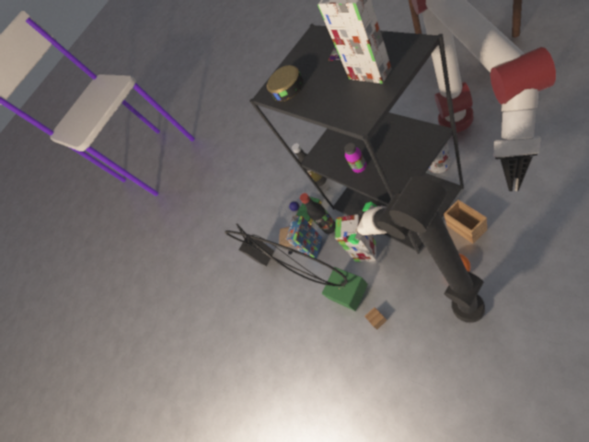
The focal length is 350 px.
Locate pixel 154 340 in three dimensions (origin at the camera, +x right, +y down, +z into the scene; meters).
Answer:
(-0.594, 0.505, 1.478)

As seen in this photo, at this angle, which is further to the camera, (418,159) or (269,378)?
(269,378)

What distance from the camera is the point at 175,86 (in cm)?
245.1

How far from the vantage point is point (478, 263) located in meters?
1.036

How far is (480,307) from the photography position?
951 mm

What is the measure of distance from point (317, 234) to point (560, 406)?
2.665 feet

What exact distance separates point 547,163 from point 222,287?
1.222 m

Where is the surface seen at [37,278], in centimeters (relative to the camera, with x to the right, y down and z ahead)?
(-156.9, 35.1, 213.0)

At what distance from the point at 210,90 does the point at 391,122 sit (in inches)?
59.98

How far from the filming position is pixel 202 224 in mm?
1671

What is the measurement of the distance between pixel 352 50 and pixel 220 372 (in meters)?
1.124

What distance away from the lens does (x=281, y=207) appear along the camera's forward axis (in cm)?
149.0

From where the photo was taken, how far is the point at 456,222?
103.5cm

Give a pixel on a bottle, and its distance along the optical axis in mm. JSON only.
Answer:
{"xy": [318, 215], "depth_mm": 1207}

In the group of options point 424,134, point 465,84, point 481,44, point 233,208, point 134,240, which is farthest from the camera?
point 134,240

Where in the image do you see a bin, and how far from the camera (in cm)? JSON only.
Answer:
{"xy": [467, 219], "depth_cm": 110.7}

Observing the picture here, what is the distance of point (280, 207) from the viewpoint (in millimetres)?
1492

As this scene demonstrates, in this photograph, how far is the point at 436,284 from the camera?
1062 millimetres

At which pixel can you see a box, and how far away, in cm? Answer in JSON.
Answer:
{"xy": [357, 250], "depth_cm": 112.7}
